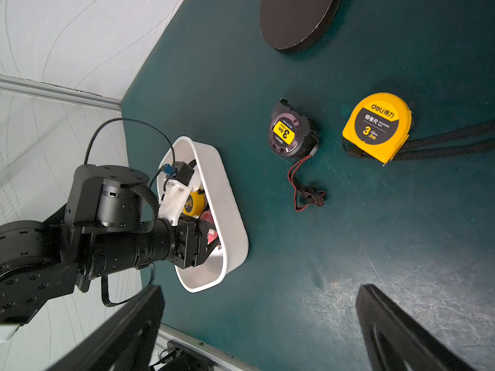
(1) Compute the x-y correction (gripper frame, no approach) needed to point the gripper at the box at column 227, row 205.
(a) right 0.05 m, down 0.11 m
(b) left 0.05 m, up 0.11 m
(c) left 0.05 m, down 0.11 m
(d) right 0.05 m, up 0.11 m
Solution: c
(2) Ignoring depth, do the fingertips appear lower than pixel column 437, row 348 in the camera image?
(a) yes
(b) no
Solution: b
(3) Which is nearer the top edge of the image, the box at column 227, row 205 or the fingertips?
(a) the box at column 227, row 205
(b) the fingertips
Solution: a
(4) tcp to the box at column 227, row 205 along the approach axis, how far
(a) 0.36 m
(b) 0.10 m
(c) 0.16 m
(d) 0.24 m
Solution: d
